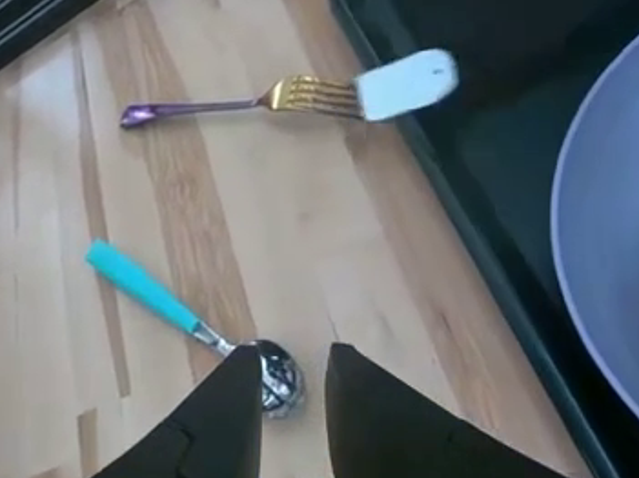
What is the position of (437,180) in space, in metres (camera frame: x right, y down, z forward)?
(0.059, -0.029, 0.315)

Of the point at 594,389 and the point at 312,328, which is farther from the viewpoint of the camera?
the point at 312,328

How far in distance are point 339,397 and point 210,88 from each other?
377 millimetres

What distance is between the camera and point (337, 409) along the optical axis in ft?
0.309

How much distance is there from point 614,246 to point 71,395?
316 mm

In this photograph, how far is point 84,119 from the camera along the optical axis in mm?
474

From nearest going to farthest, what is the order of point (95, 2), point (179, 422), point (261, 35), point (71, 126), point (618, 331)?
1. point (179, 422)
2. point (618, 331)
3. point (261, 35)
4. point (71, 126)
5. point (95, 2)

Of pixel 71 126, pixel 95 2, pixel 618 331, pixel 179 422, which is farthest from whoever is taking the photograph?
pixel 95 2

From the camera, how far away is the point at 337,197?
354 mm

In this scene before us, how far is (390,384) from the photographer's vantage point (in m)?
0.089

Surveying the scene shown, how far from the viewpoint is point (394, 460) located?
72mm

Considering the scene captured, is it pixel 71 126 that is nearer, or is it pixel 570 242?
pixel 570 242

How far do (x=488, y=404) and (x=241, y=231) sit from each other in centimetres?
17.4

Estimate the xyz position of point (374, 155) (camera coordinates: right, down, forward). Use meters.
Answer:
(0.031, -0.049, 0.357)

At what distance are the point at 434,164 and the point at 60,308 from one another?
0.879ft

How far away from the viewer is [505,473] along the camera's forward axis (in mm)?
64

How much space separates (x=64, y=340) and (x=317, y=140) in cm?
21.7

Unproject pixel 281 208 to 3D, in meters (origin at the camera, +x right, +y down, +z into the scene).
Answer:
(-0.024, -0.019, 0.365)

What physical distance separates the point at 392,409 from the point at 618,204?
238mm

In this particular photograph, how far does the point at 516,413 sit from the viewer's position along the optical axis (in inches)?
10.74

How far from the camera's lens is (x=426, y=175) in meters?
0.339

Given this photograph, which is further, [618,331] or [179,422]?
[618,331]

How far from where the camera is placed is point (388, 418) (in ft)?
0.249
